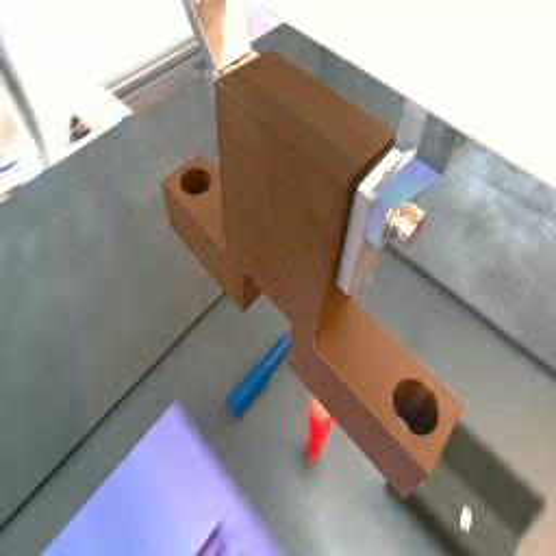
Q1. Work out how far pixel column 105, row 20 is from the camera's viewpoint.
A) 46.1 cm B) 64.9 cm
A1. B

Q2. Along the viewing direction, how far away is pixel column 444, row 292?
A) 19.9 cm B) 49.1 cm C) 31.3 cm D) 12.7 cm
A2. B

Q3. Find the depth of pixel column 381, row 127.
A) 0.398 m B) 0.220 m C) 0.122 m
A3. C

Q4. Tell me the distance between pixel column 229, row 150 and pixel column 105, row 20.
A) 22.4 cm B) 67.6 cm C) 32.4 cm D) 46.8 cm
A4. B

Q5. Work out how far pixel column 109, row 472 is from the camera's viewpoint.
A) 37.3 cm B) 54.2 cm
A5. A

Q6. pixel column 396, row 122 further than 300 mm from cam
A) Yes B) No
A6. A

